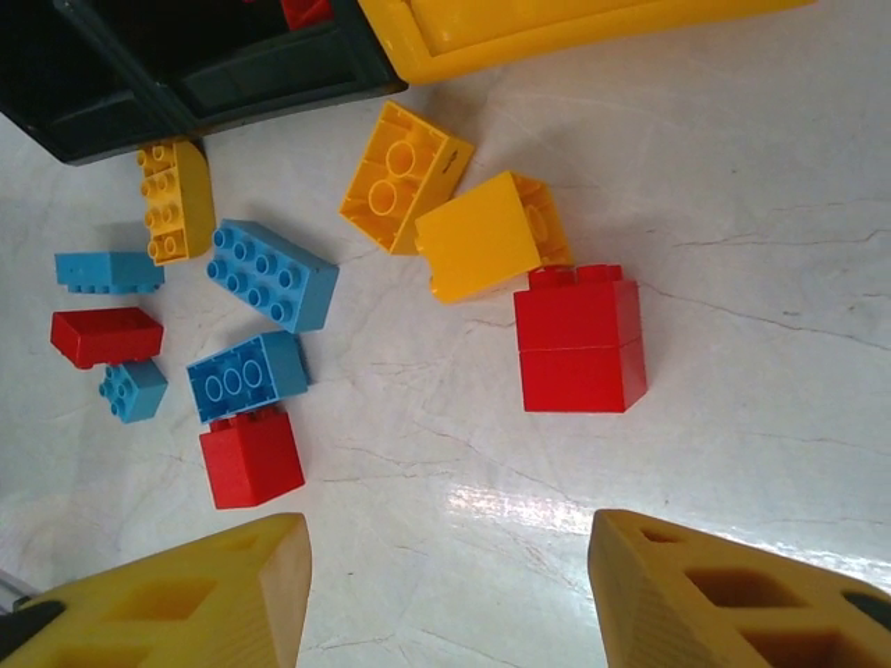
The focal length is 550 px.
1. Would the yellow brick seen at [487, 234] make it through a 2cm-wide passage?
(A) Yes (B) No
B
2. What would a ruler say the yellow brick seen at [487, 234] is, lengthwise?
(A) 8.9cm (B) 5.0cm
B
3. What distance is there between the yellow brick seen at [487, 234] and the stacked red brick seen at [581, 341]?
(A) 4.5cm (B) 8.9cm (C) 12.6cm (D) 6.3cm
A
